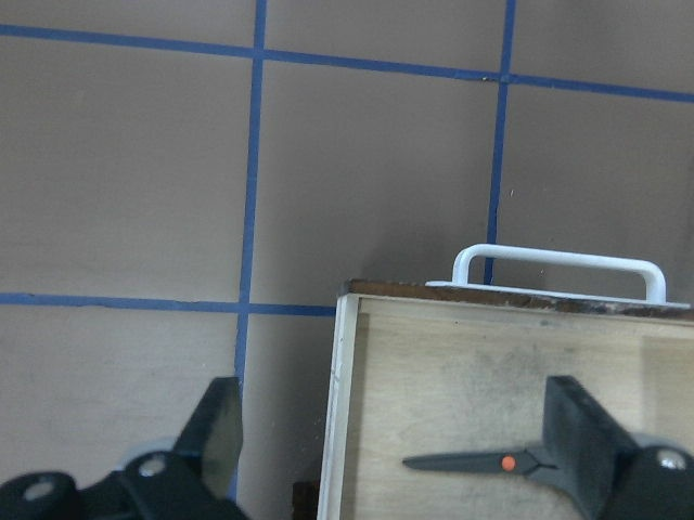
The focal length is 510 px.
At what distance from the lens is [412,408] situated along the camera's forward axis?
0.385m

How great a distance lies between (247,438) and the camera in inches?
19.09

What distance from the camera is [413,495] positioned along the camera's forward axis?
1.238ft

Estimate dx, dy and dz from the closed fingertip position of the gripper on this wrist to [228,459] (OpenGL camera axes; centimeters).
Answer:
(-4.4, -1.3, 2.9)

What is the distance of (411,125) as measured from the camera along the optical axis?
0.498m

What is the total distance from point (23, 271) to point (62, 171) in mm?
97

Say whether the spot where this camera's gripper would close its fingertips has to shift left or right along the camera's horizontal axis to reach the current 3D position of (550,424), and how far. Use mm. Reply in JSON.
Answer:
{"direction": "right", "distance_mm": 42}

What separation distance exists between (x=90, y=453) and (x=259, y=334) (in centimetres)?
18.8

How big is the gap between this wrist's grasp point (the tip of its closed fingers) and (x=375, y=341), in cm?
23.0

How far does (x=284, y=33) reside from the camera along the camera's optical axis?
1.578 feet

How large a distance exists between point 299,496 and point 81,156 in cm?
36.8

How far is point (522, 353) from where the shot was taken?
0.402 meters

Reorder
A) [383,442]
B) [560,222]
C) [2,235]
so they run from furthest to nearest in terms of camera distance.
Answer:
[560,222], [2,235], [383,442]

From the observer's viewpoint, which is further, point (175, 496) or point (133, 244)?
point (133, 244)

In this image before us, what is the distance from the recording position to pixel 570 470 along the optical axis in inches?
4.92

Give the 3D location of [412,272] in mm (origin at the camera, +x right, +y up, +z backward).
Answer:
(56, -14, -501)

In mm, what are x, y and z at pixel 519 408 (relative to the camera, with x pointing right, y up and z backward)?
(128, -118, -396)

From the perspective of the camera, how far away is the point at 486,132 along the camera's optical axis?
50.8 cm

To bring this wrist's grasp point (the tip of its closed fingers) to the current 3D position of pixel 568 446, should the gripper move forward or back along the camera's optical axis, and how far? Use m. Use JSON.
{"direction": "back", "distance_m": 0.033}

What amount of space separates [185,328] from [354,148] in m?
0.234

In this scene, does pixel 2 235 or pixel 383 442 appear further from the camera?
pixel 2 235

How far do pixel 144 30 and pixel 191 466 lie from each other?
0.468 metres

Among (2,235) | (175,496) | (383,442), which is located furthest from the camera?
(2,235)

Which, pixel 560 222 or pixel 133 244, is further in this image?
pixel 560 222

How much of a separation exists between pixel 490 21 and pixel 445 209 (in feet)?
0.636

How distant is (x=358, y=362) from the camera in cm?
38.4

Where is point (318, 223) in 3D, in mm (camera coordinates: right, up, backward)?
(-36, 34, -490)
